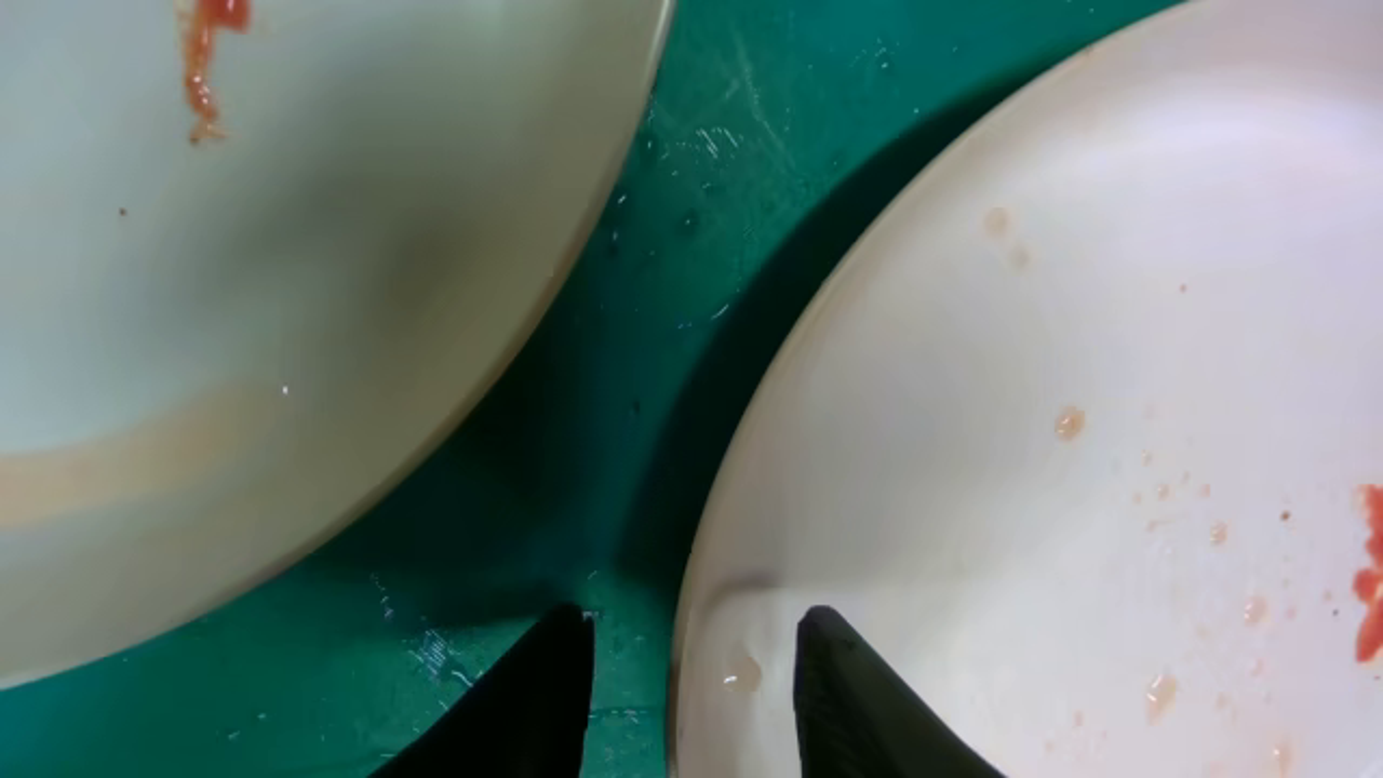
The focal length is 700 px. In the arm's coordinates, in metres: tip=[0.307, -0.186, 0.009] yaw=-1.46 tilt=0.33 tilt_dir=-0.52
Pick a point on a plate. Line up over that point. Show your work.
Plate: pixel (1053, 457)
Going straight down, the gripper lands at: (675, 603)
Error right in the image ~ 0.063 m
Error up in the image ~ 0.020 m
Image right, in the arm's axes = (cos(yaw), sin(yaw)) = (cos(-1.46), sin(-1.46)) = (0.111, -0.994)
Image up, in the arm's axes = (-sin(yaw), cos(yaw)) = (0.994, 0.111)
Move = error right * image right + error up * image up = 0.063 * (0.111, -0.994) + 0.020 * (0.994, 0.111) = (0.027, -0.060) m
Target = tip + move = (0.307, -0.186) + (0.027, -0.060) = (0.334, -0.246) m
Length of the move = sqrt(0.027**2 + (-0.060)**2) = 0.066 m
Lined up before the move (within 0.02 m)? 0.066 >= 0.02, so no
